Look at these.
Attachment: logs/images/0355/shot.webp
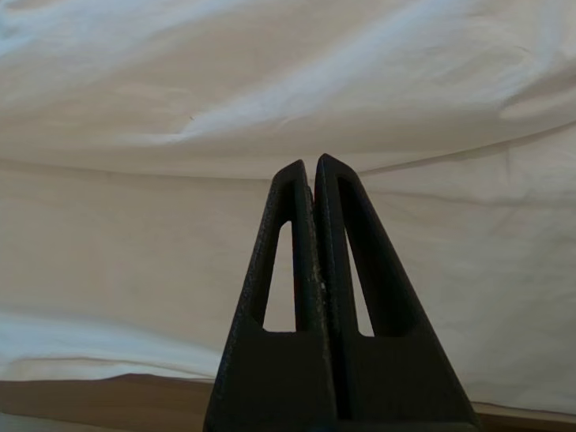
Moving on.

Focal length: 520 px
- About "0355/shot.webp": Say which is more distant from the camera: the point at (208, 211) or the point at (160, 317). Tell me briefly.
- The point at (160, 317) is farther.
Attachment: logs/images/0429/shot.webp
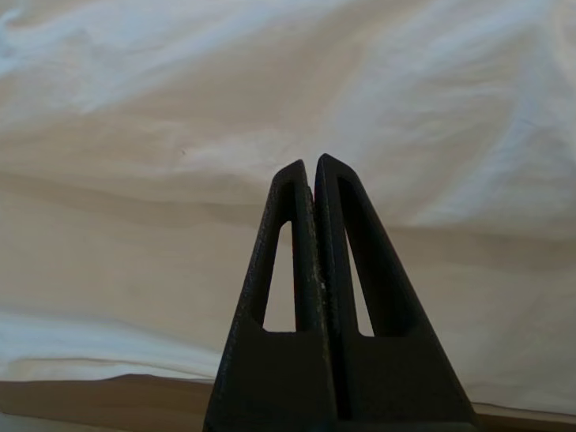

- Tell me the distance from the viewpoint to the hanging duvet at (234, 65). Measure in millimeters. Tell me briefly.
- Maybe 333 mm.
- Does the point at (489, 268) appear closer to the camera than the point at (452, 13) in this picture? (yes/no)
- no
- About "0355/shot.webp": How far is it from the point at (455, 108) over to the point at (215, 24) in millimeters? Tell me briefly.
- That's roughly 161 mm.
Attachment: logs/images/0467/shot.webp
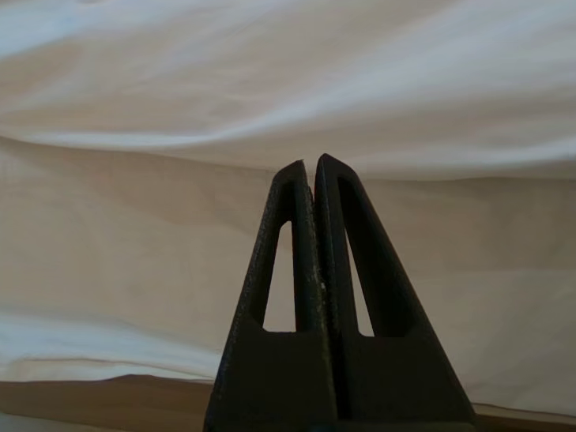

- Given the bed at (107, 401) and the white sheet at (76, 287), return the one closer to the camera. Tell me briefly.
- The white sheet is nearer.
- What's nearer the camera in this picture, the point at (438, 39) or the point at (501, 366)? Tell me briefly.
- The point at (438, 39) sits closer.
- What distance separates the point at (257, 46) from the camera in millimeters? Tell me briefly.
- That's 330 mm.
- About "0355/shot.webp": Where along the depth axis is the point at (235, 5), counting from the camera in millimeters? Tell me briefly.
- It's roughly 326 mm from the lens.
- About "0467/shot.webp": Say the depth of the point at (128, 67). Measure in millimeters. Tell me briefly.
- Roughly 331 mm.
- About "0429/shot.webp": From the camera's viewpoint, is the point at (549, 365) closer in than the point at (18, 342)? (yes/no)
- yes
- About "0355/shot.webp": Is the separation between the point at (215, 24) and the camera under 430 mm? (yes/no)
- yes
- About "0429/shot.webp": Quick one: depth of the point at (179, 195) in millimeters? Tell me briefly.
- The camera is 395 mm from the point at (179, 195).
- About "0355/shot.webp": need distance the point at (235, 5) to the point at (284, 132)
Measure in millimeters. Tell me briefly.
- Around 87 mm, point to point.
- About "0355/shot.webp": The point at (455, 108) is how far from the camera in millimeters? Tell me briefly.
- I'd say 325 mm.
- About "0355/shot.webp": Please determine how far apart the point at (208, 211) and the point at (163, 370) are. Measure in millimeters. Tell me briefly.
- 187 mm or so.
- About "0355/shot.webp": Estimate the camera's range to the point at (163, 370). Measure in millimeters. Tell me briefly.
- The point at (163, 370) sits about 496 mm away.
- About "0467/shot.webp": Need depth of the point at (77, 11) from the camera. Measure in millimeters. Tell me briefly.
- 337 mm.
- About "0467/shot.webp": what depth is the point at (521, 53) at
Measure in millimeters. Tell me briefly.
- It's roughly 321 mm from the lens.
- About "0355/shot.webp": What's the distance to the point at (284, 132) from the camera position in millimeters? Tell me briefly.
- Somewhere near 338 mm.
